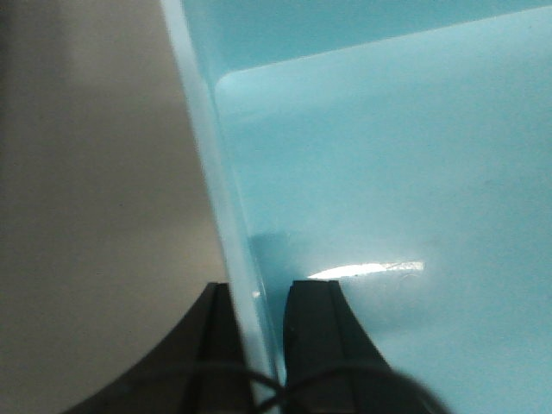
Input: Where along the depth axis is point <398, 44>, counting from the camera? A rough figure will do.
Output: 7 inches
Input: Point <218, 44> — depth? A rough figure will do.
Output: 6 inches
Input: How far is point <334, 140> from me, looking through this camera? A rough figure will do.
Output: 7 inches
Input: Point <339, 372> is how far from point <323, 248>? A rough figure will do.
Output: 3 inches
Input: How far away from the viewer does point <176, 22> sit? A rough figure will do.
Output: 4 inches
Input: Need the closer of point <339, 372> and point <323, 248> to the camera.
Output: Point <339, 372>
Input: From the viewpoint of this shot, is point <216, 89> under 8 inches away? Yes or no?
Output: Yes
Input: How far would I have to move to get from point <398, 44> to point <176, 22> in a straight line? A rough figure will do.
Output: 4 inches
